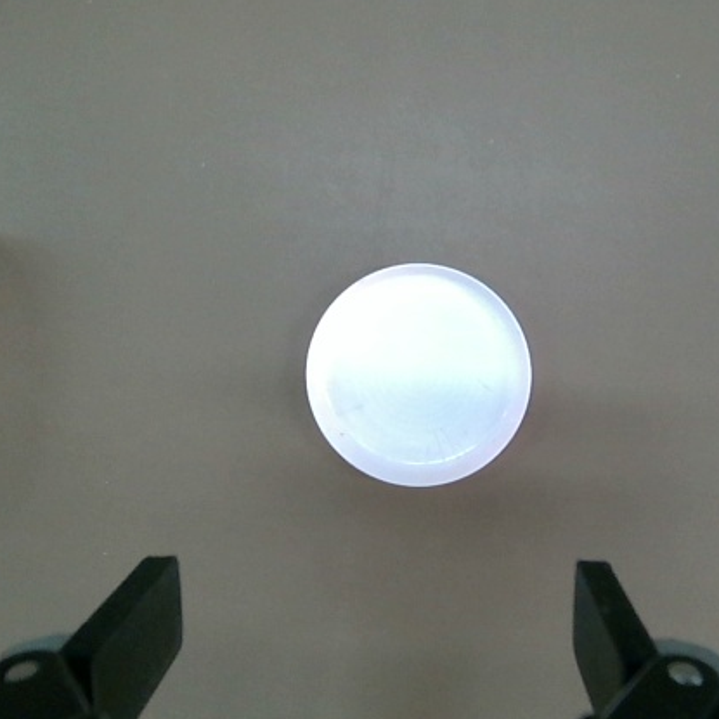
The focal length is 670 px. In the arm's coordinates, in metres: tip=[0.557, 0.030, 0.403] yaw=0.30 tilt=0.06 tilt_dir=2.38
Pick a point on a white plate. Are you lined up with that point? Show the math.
White plate: at (418, 369)
Where the gripper would land: (426, 374)
Error right in the image ≈ -0.007 m
Error up in the image ≈ 0.004 m
Image right, in the arm's axes = (cos(yaw), sin(yaw)) = (cos(0.30), sin(0.30)) = (0.955, 0.296)
Image up, in the arm's axes = (-sin(yaw), cos(yaw)) = (-0.296, 0.955)
Move = error right * image right + error up * image up = -0.007 * (0.955, 0.296) + 0.004 * (-0.296, 0.955) = (-0.008, 0.002) m
Target = tip + move = (0.557, 0.030) + (-0.008, 0.002) = (0.549, 0.032) m
Distance to move = sqrt((-0.008)^2 + 0.002^2) = 0.008 m
Lined up (within 0.02 m)? 0.008 < 0.02, so yes
